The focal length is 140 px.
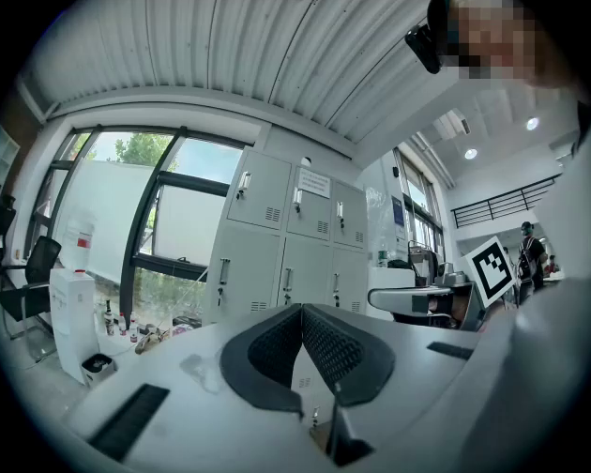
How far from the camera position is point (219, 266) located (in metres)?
0.55

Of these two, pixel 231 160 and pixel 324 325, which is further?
pixel 231 160

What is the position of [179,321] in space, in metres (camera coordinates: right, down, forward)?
(-0.953, 0.700, 0.876)

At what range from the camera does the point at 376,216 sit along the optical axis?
3.476 ft

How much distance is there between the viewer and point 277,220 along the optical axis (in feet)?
2.30

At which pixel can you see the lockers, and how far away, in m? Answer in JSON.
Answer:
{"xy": [287, 249], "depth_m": 0.694}

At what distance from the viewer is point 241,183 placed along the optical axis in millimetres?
664

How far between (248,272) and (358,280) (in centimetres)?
66.2

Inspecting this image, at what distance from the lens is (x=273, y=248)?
66.8cm

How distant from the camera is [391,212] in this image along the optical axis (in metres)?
1.20

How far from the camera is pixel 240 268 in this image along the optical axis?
592 millimetres

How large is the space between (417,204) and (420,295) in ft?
14.19

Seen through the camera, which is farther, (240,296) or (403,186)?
(403,186)

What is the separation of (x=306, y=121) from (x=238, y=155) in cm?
90.5

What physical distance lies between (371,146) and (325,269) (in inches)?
64.52

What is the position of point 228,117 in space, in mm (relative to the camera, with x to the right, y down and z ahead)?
(-717, -1256, 1157)

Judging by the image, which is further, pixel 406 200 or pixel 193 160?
pixel 406 200

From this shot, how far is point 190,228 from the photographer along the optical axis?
49.65 inches
